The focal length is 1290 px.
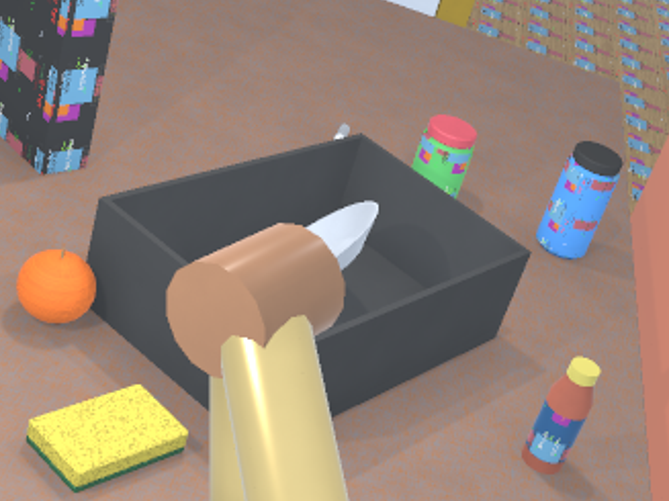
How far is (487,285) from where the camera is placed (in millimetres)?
1363

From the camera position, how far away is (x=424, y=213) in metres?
1.479

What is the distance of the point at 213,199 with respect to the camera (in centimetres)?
137.4

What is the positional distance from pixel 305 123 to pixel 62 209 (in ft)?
1.443

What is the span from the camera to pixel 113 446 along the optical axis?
3.655 ft

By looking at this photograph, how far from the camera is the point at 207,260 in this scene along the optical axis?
0.824 m

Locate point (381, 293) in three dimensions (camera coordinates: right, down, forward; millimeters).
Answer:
(53, 49, 1469)

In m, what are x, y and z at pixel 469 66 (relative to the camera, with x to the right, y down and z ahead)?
(0.220, -0.299, 2.116)

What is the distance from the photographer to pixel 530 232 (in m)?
1.699

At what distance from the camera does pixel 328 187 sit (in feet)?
4.994

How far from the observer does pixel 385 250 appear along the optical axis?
1.532 metres

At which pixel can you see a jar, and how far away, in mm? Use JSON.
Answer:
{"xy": [444, 152], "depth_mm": 1638}

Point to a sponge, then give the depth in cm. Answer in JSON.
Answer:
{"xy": [105, 436], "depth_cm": 112.2}

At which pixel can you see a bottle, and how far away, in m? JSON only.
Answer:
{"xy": [561, 418], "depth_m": 1.240}

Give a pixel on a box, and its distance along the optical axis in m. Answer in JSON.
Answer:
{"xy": [37, 11], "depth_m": 1.426}
